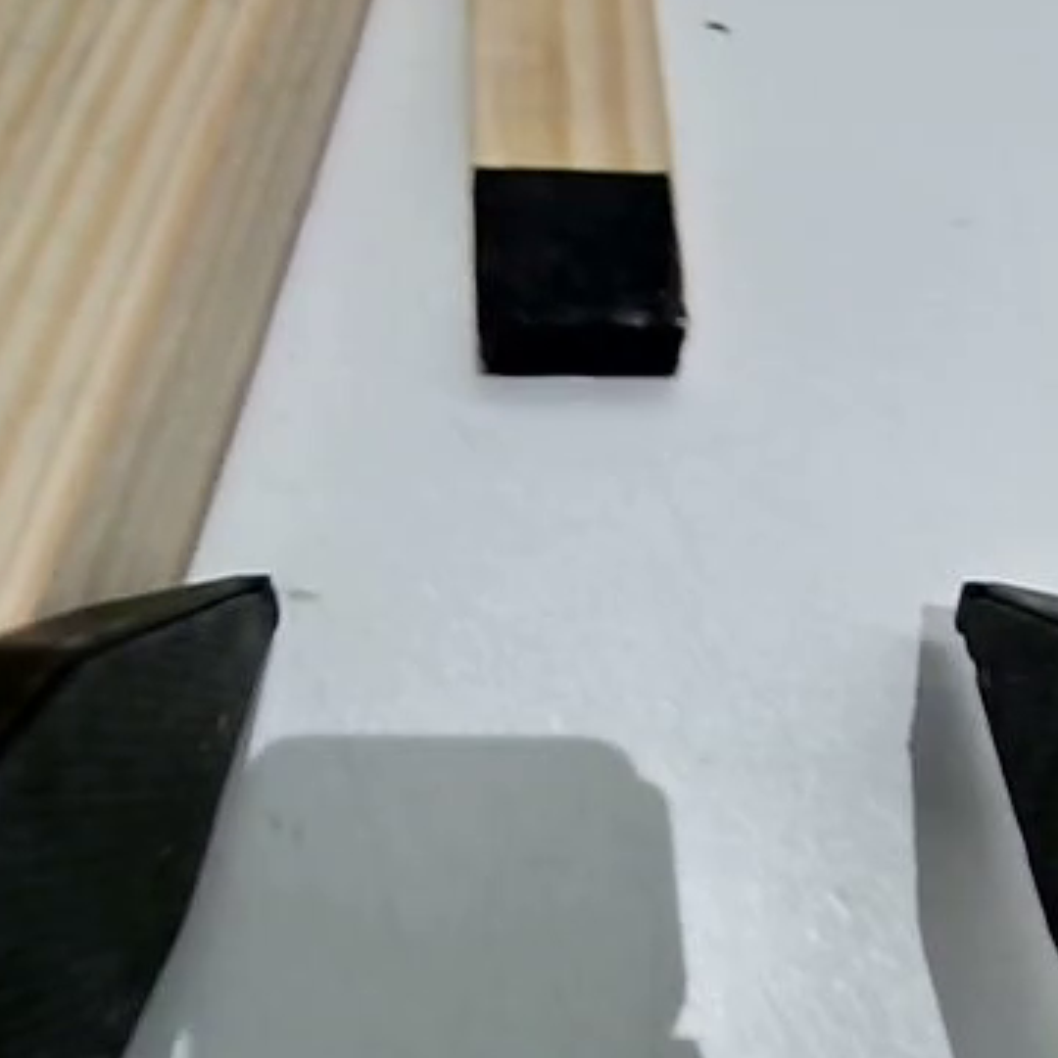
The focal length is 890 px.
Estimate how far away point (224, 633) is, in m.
0.087
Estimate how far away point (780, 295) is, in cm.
12.5
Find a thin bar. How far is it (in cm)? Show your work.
Pixel: (556, 33)
Edges: (472, 87), (663, 82)
Size in the image = √((663 − 472)² + (87 − 82)²) = 191 px
True size ≈ 2.8 cm
Distance from the camera = focal length × true size / size in the image = 890 × 2.8 / 191 = 13.0 cm
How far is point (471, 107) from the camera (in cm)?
13.8
